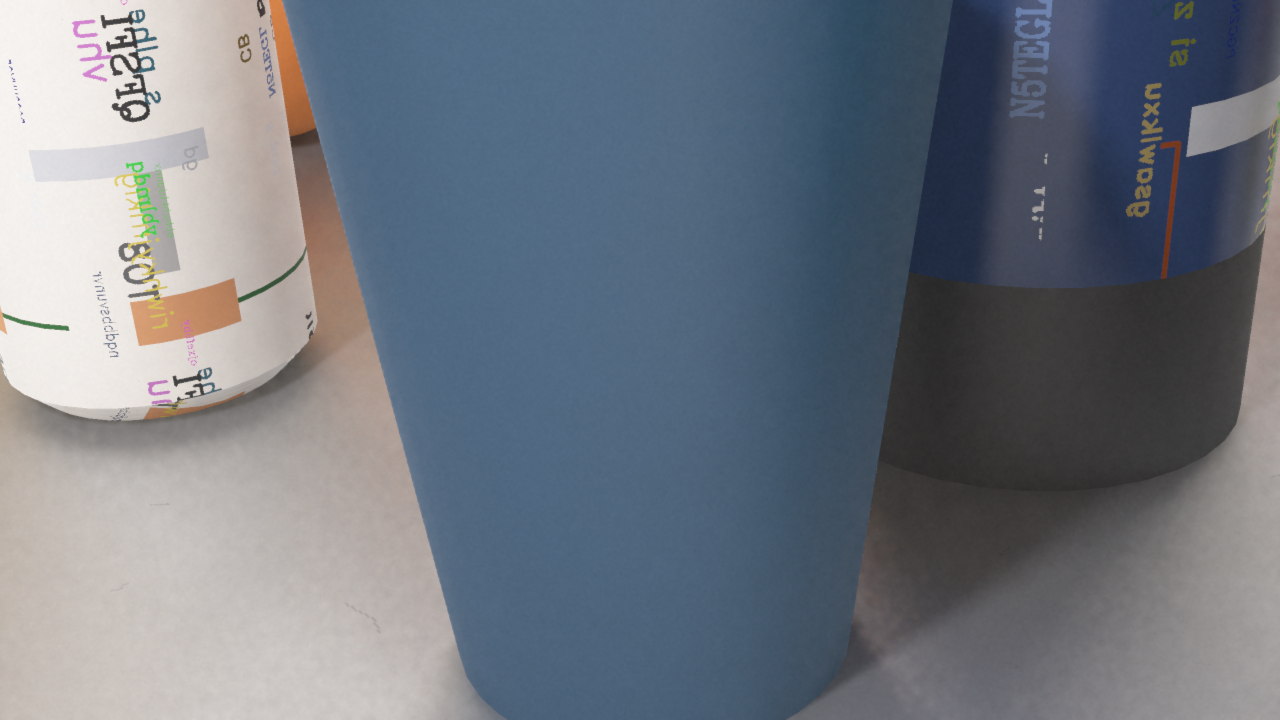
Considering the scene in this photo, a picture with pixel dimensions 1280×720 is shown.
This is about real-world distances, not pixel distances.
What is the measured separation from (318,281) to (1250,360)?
217 mm

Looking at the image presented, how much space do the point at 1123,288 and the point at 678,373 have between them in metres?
0.110

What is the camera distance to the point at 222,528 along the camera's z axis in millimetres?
281

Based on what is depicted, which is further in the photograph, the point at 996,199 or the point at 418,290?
the point at 996,199

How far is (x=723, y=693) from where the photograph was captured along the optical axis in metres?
0.216

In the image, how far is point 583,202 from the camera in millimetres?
173

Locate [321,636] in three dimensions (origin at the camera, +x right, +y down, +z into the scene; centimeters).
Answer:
(-5.1, 4.5, 25.0)

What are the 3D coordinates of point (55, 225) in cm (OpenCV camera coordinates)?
(-11.2, -2.6, 29.6)

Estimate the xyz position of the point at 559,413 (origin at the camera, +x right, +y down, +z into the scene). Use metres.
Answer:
(-0.010, 0.007, 0.190)

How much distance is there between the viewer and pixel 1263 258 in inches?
14.56

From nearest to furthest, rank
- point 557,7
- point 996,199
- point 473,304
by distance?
point 557,7 → point 473,304 → point 996,199

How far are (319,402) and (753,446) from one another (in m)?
0.154

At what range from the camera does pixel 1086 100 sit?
0.248m

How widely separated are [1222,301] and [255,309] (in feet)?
0.616

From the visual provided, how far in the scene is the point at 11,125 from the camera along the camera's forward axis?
0.289 metres

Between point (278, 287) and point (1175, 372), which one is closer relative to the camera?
point (1175, 372)

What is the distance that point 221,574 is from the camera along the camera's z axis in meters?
0.268

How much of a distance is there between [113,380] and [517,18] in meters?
0.179

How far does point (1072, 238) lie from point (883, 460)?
5.8cm

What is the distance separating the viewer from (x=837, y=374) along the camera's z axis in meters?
0.197

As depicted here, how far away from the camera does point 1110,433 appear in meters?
0.275

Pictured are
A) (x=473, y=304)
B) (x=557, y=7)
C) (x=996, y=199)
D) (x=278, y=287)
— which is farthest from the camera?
(x=278, y=287)

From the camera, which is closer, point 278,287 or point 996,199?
point 996,199
